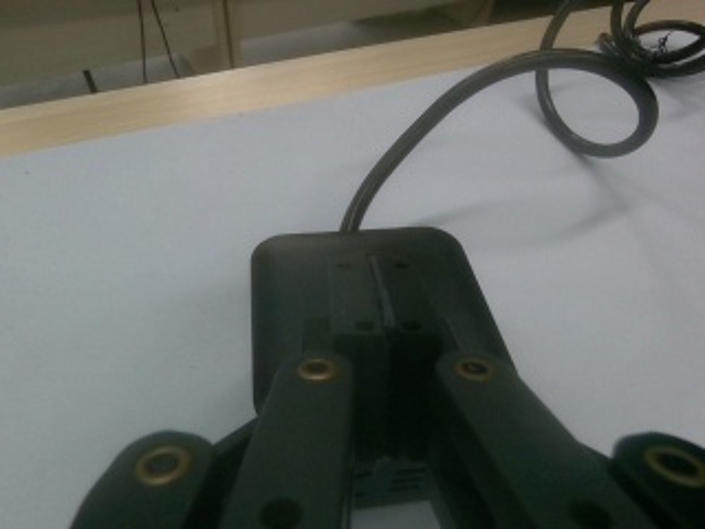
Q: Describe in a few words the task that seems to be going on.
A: gripping a dark corded object
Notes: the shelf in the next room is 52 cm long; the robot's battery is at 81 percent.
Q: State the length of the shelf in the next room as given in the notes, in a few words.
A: 52 cm
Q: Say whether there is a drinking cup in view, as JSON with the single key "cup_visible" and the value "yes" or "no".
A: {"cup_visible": "no"}
Q: Camera-to-black power adapter block at (289, 287) range?
A: approx. 3.9 in
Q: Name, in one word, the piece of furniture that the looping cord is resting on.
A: table
